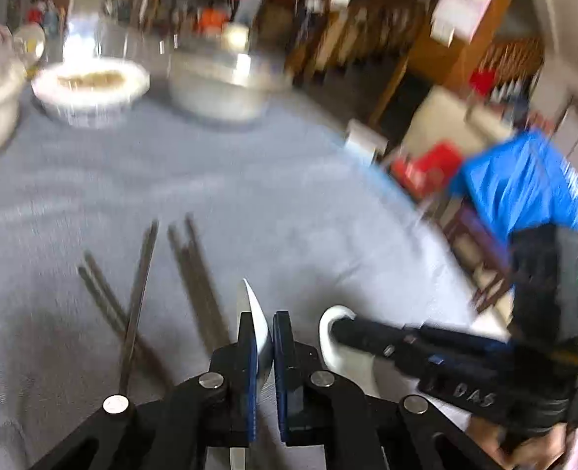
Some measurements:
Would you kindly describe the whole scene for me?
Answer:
A black gripper reaches in from the lower right over a grey surface, where several slim dark sticks and a couple of pale objects are lying. Round, light-coloured dishes or containers sit blurred at the back. Off to the right, the background is out of focus, with patches of red and bright blue.
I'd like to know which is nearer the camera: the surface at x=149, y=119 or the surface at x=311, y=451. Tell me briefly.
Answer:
The surface at x=311, y=451, it seems.
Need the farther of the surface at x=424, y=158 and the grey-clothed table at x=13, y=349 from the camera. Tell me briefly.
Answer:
Farther: the surface at x=424, y=158
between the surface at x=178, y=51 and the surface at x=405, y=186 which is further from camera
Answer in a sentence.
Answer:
The surface at x=405, y=186 is the more distant one.
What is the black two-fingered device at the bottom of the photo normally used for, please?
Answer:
Gripping and picking up objects
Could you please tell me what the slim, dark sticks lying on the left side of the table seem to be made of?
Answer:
They look as though they are made of dark wood, though I can't be certain from the photo.
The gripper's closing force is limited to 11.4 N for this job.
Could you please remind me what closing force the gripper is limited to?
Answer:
The gripper's closing force is limited to 11.4 N.
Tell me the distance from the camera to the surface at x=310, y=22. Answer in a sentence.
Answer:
It's 252.5 cm away.
